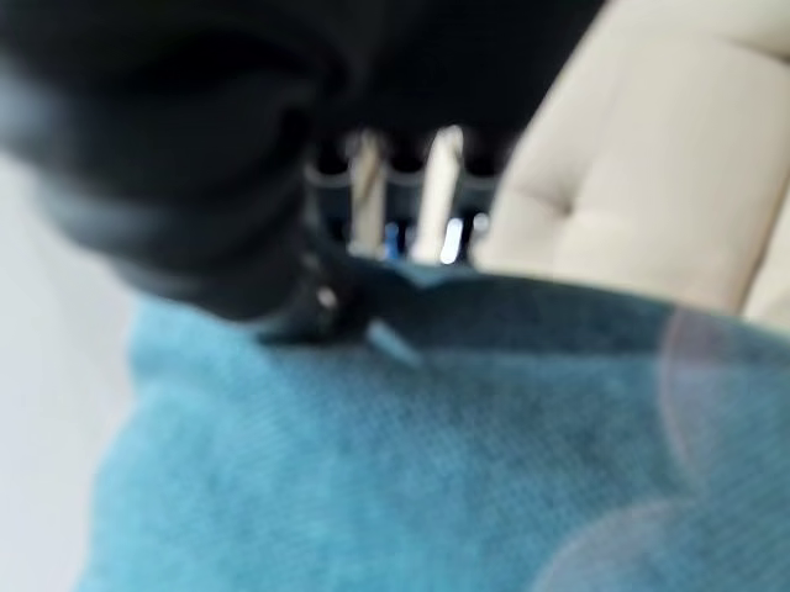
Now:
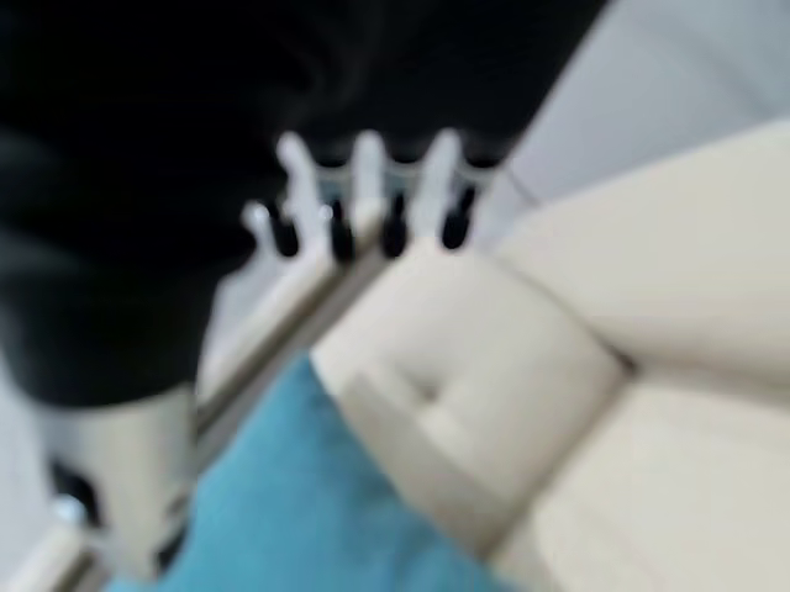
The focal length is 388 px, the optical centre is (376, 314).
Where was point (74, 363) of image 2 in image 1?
on the gripper
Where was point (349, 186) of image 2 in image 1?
moved
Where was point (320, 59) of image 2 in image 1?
on the gripper
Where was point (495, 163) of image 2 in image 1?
on the gripper
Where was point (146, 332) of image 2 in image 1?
on the gripper
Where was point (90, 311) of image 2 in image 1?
on the gripper
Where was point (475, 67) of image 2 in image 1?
on the gripper
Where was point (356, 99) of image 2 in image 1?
on the gripper
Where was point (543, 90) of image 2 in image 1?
on the gripper
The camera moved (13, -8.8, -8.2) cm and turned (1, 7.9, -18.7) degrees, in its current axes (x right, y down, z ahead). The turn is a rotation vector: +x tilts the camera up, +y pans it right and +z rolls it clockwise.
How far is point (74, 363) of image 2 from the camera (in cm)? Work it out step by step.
In image 1: it moves with the camera, so can't triangulate
Depth ≈ 7.3 cm
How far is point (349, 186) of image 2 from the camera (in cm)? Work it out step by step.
In image 1: it moved, so can't triangulate
Depth ≈ 14.4 cm
